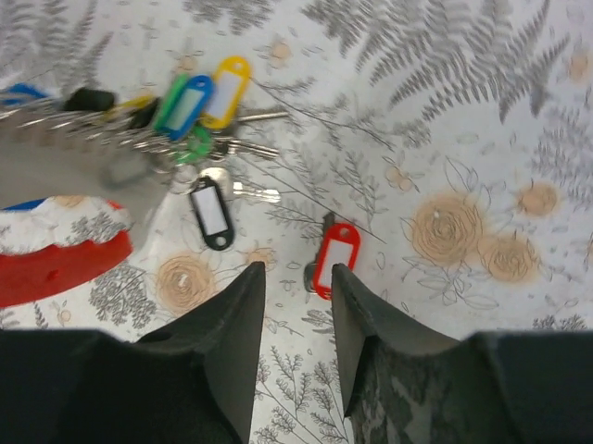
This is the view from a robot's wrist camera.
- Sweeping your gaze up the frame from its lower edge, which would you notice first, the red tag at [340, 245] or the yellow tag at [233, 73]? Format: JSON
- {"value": "the red tag"}
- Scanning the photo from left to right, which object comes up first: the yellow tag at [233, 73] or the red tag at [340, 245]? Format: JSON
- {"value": "the yellow tag"}
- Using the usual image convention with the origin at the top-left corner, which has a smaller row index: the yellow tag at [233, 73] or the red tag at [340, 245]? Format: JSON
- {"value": "the yellow tag"}
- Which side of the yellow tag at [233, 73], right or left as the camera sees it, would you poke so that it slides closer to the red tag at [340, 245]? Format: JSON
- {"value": "left"}
